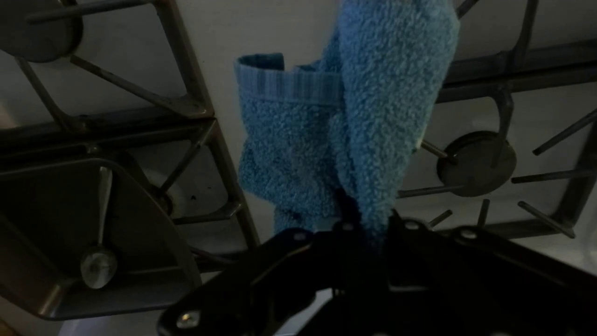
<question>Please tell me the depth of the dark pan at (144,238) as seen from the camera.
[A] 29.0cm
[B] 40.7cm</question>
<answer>B</answer>
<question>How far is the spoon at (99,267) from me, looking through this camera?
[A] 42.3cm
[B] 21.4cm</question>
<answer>A</answer>
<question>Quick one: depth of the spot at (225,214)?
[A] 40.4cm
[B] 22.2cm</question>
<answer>A</answer>
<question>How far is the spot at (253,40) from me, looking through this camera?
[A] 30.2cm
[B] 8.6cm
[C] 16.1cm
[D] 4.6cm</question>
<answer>A</answer>
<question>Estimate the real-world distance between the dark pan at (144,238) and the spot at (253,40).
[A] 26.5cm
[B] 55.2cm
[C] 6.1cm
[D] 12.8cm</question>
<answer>A</answer>
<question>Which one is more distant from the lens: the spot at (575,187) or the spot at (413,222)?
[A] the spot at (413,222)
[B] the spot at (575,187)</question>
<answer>B</answer>
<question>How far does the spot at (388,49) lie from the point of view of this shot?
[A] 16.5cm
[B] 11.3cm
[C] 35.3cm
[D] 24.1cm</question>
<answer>B</answer>
